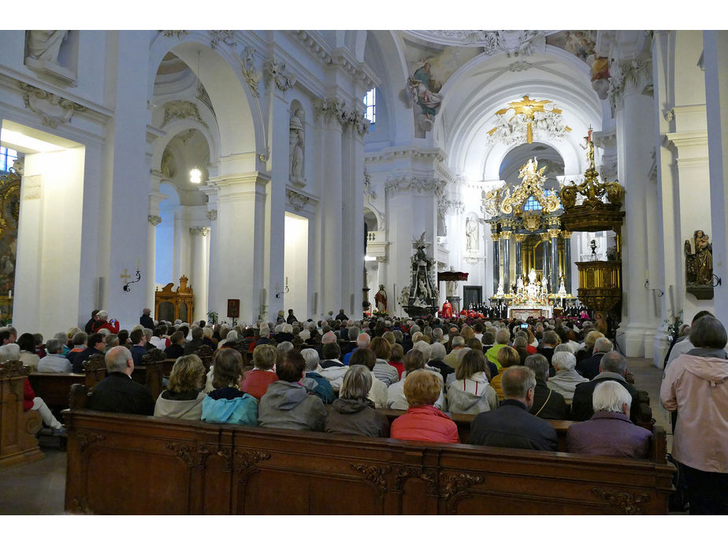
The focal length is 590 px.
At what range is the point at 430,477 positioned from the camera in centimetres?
278

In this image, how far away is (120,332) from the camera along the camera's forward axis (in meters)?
6.81

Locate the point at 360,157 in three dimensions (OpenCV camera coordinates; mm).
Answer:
(-112, -3638, 18578)

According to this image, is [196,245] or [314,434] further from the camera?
[196,245]

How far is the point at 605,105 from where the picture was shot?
24.8 metres

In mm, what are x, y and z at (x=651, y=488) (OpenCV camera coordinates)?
(1227, 919, 2510)

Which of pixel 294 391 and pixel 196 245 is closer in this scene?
pixel 294 391

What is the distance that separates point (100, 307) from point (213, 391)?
6.68 metres

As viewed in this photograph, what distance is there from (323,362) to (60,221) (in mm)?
6118

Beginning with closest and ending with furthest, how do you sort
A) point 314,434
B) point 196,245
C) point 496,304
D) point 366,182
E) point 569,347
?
point 314,434 < point 569,347 < point 196,245 < point 366,182 < point 496,304

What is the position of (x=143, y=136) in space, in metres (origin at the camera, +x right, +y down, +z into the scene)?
(-3.81, -2.36, 10.17)

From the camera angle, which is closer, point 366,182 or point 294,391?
point 294,391

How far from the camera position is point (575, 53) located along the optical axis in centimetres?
2598

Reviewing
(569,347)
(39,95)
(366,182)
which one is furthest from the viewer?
(366,182)

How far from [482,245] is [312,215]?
2030 centimetres

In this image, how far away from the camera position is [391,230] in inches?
1030

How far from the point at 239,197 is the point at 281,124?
7.72 feet

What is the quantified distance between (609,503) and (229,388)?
2183 mm

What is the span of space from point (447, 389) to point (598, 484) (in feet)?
6.91

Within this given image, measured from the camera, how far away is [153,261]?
1748cm

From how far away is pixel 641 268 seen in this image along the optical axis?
13227mm

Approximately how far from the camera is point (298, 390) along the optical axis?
11.2 ft

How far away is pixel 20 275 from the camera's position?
933cm
